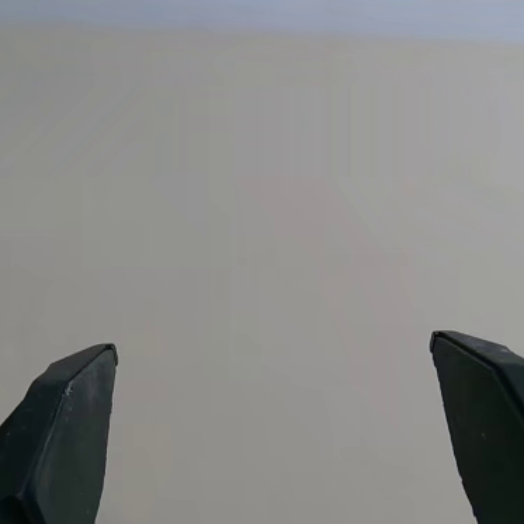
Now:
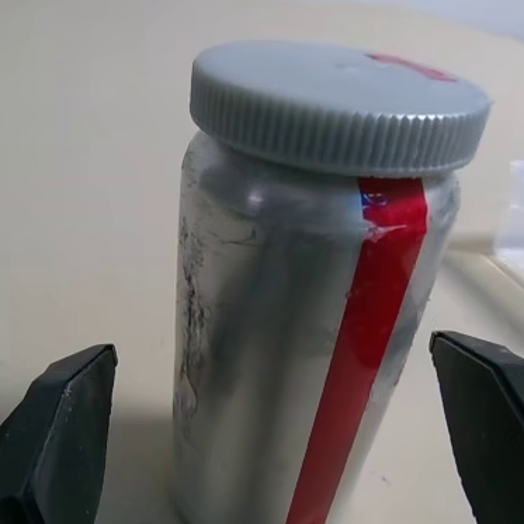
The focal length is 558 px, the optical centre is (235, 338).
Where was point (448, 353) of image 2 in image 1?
on the gripper
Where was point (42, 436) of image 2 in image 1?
on the gripper
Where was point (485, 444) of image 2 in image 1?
on the gripper
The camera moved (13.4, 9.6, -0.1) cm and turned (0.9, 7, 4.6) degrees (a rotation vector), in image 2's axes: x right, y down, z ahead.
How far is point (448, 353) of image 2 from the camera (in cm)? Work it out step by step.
Same point in image 1: it moves with the camera, so can't triangulate
Depth by eye ≈ 11.7 cm
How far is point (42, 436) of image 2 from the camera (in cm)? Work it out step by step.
Same point in image 1: it moves with the camera, so can't triangulate
Depth by eye ≈ 8.6 cm
